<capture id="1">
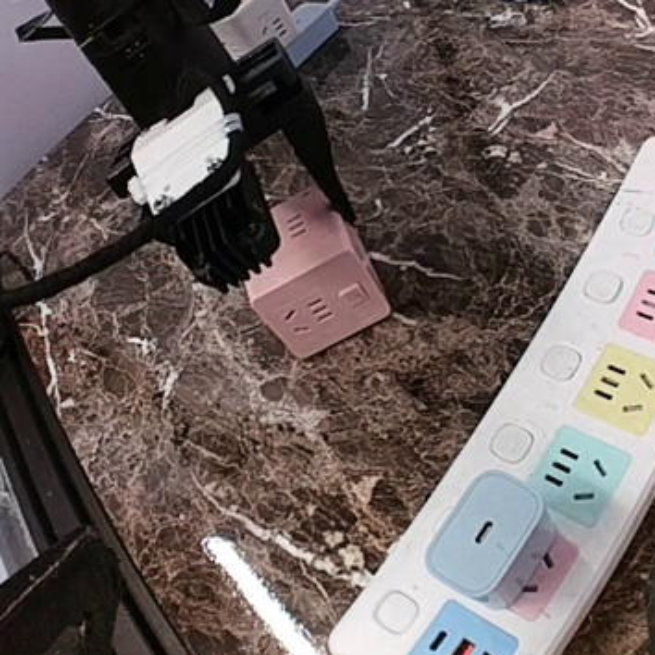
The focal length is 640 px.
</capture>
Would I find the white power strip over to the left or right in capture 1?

right

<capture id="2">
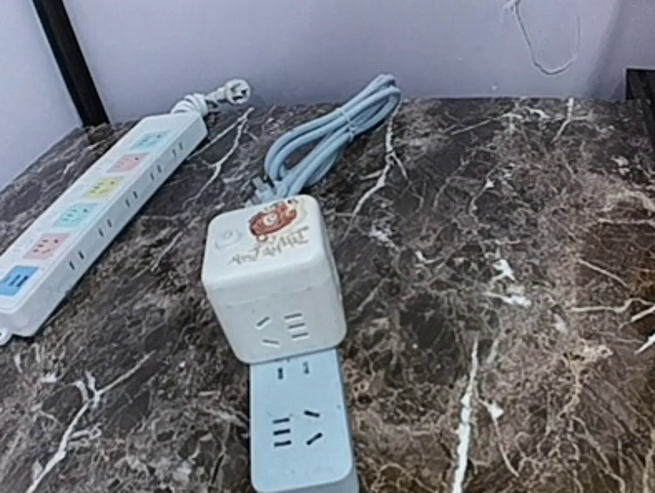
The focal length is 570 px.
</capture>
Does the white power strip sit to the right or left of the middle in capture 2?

left

